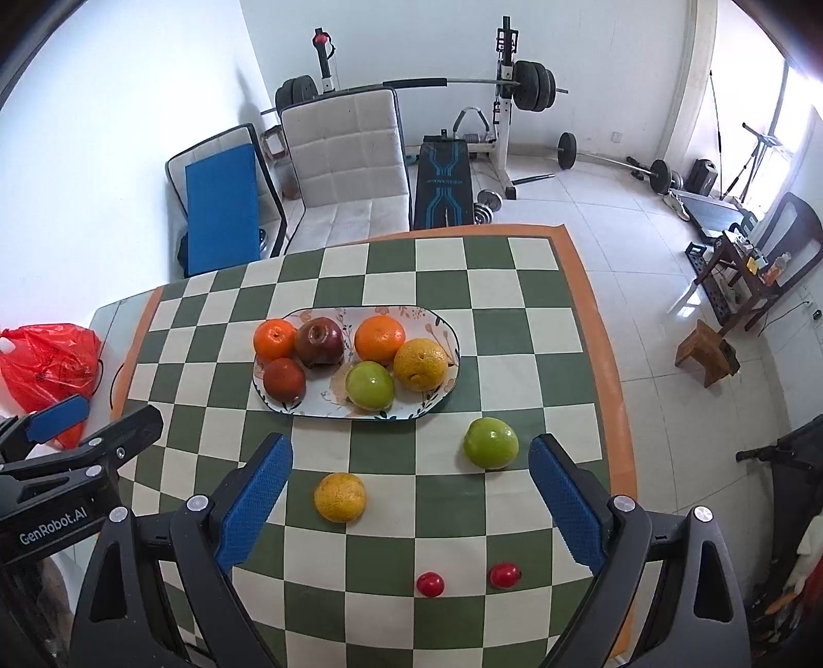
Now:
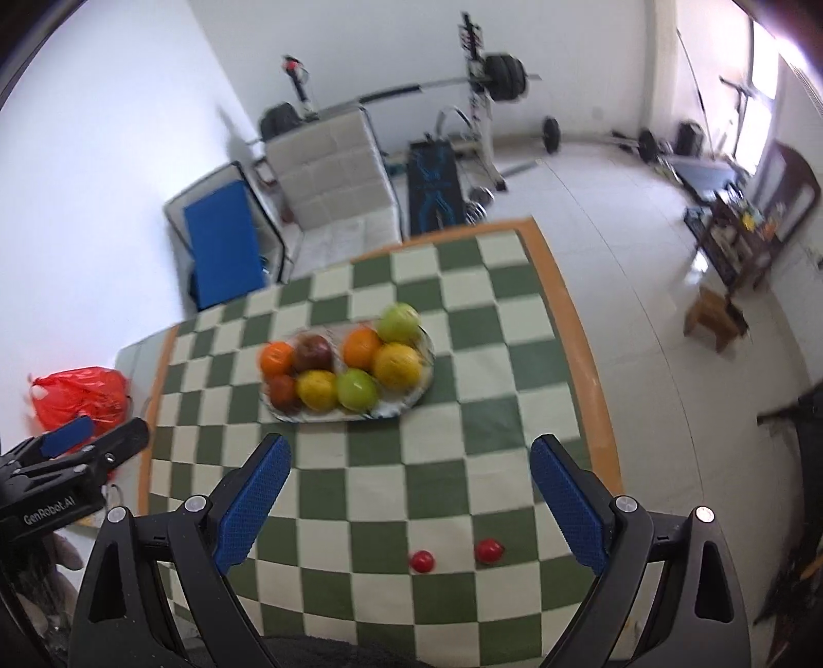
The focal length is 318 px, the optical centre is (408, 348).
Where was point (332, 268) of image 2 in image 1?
[345, 247]
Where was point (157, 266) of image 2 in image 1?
[149, 224]
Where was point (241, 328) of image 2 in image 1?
[236, 299]
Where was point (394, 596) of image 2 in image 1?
[393, 619]
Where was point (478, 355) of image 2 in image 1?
[505, 362]
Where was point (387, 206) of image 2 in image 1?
[400, 193]
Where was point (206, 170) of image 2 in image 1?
[216, 131]
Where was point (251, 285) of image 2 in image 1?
[247, 256]
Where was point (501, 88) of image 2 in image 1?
[528, 95]
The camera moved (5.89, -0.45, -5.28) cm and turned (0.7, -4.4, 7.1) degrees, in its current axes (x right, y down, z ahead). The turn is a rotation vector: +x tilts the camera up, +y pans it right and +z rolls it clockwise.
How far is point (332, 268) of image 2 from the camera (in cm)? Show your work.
In image 1: (345, 247)
Lens distortion: small
With the camera's turn undone = (345, 247) rotated by (-0.7, 4.4, -7.1) degrees = (359, 259)
Shift in x = 359 - 332 = 27 px
Pixels from centre = 359 - 408 = -49 px
Depth = (focal length · move right - pixels from centre · move ahead) / shift = (318 · 5.89 - (-49) · (-5.28)) / 27 = (1873.02 - 258.72) / 27 = 1614.3 / 27 = 59.8 cm
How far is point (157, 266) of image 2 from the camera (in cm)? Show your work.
In image 1: (149, 224)
Lens distortion: too large to triangulate
Estimated depth ≈ 91.3 cm
